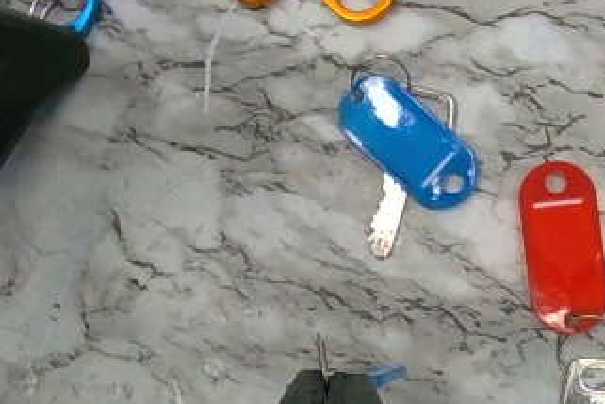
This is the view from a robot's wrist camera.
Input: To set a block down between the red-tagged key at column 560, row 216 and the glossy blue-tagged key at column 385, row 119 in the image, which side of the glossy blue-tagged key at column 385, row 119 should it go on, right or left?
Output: Right.
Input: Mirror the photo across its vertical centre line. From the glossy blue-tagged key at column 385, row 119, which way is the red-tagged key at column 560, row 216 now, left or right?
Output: Left.
